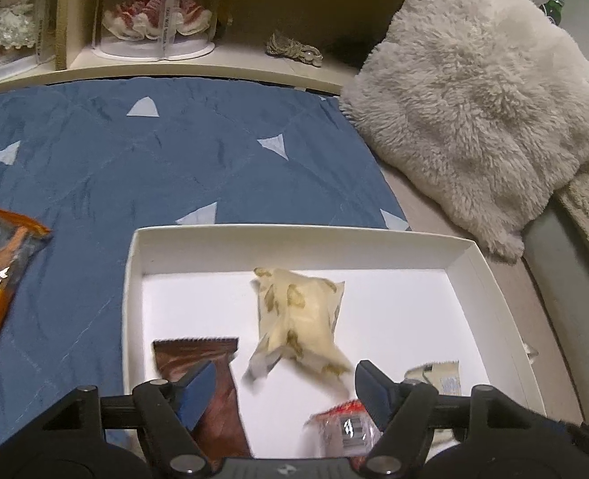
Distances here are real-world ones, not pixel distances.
Distance from the spot at <430, 286> to the spot at <351, 246>? A rough figure will do.
Answer:
113 millimeters
Estimate depth: the spot at <265, 152>. A rough figure will do.
Answer:
345 millimeters
Looking at this photo, is the spot at <246, 318> or the spot at <430, 286> farther from where the picture was taken?
Answer:
the spot at <430, 286>
closest to cam between the spot at <321, 358> and the spot at <327, 124>?
Answer:
the spot at <321, 358>
